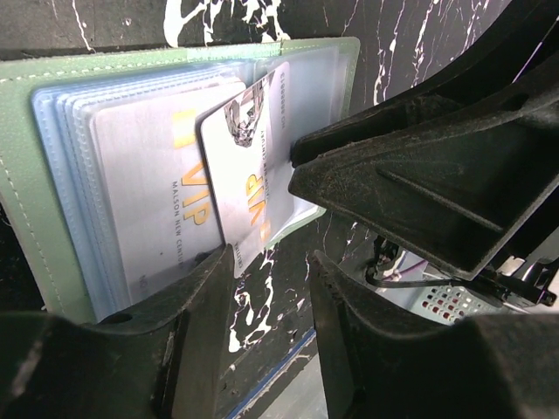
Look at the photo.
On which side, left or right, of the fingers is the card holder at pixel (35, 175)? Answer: From what I can see, left.
